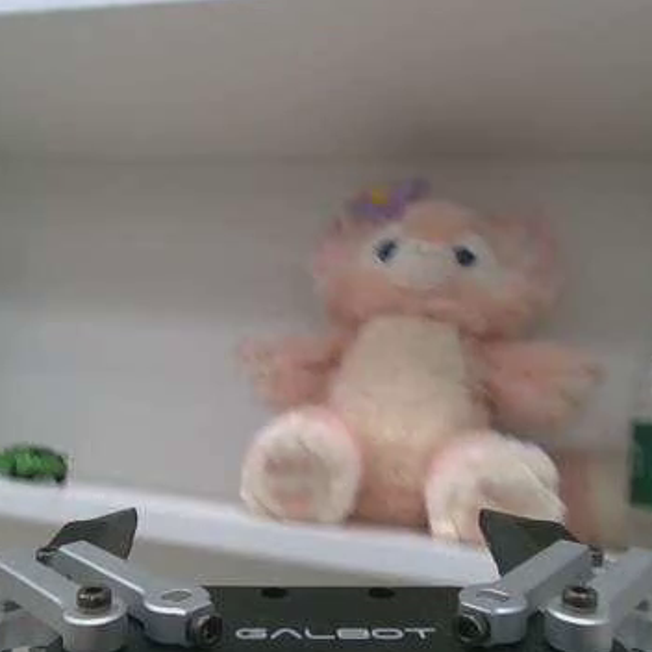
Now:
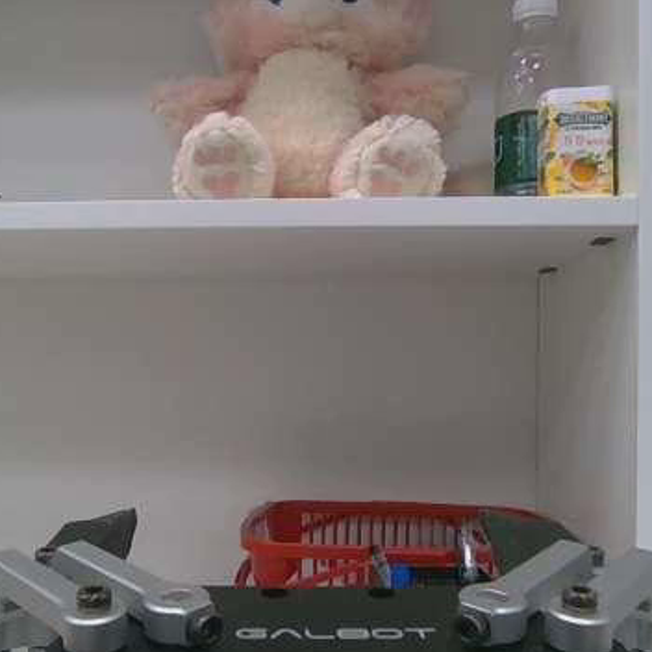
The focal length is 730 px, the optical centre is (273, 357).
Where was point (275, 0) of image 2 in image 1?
[383, 257]
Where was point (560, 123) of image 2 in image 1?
out of view
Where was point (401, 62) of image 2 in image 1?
[522, 328]
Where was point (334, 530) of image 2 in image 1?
out of view
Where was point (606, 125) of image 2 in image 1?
out of view
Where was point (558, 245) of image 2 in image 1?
out of view
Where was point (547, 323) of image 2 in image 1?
out of view
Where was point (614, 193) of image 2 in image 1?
out of view
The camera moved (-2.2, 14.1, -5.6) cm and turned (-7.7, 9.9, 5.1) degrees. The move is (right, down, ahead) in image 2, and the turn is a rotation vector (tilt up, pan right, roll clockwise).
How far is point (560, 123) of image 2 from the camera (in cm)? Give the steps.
In image 1: out of view, so can't triangulate
Depth by eye ≈ 47.1 cm
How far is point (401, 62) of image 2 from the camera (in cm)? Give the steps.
In image 1: (522, 328)
Lens distortion: small
Without the rotation = (522, 328) rotated by (7.7, -9.9, -5.1) degrees = (383, 216)
Disparity in y = 216 - 62 = 154 px
Pixels from centre = 216 - 357 = -141 px
Depth = (focal length · move down - pixels from centre · move ahead) / disparity = (730 · 14.1 - (-141) · (-5.6)) / 154 = (10293 - 789.6) / 154 = 9503.4 / 154 = 61.7 cm
